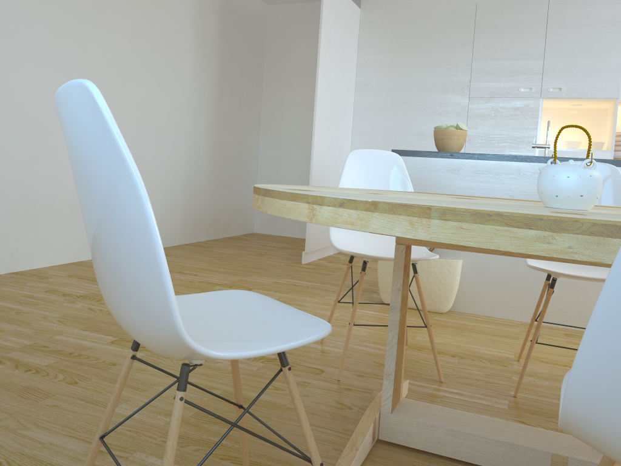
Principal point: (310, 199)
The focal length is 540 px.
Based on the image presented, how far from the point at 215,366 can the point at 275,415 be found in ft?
1.51

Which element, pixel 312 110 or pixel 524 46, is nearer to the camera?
pixel 524 46

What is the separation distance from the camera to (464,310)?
3204 mm

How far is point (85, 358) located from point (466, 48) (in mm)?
4146

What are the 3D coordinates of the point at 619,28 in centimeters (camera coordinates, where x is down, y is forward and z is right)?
(-140, 443, 255)

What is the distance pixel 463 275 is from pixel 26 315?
7.74 feet

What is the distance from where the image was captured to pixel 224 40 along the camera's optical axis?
18.2ft

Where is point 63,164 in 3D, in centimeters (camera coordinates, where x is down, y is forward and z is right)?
(-24, 379, -174)

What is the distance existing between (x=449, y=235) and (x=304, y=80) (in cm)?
539

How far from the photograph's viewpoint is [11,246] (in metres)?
3.46

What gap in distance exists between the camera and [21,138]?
3.47 meters

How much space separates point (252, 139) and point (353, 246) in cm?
411

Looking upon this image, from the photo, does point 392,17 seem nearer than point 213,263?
No

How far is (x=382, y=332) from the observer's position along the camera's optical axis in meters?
2.69

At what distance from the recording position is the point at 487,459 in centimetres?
145

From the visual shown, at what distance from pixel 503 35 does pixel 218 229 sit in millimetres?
3374

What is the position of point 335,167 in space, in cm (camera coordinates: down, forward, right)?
(-30, 497, 23)

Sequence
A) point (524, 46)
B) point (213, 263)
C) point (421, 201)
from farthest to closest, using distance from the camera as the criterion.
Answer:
1. point (524, 46)
2. point (213, 263)
3. point (421, 201)

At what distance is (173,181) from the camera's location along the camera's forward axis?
4960 millimetres

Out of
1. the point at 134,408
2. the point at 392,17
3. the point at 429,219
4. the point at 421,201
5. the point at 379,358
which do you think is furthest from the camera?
the point at 392,17

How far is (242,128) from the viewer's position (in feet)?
19.8

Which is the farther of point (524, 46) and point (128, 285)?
point (524, 46)

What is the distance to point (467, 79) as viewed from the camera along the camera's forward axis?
16.1 feet
